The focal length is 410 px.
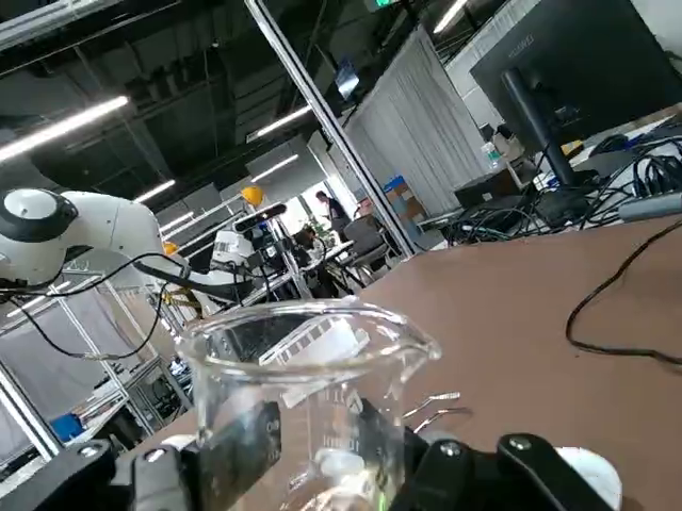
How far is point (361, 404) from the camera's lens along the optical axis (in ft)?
0.381

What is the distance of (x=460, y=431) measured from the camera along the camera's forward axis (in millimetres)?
397

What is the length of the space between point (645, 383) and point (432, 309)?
45.3 cm

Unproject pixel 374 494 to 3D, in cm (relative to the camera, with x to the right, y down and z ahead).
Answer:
(0.9, 6.8, 11.8)

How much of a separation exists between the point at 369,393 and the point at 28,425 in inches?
51.58

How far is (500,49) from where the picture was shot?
103.8 centimetres

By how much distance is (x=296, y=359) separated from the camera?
0.166m

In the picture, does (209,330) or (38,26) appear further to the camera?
(38,26)

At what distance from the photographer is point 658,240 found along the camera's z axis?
0.521m

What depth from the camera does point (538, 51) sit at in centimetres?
93.2

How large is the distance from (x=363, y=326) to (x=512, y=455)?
71 mm

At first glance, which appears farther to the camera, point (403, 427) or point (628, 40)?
point (628, 40)

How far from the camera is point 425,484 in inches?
3.95

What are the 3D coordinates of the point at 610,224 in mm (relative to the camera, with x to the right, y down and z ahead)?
(452, -56, 691)

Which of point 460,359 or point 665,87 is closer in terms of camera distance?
point 460,359

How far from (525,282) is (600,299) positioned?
6.62 inches

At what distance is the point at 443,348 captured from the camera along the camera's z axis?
0.588 meters

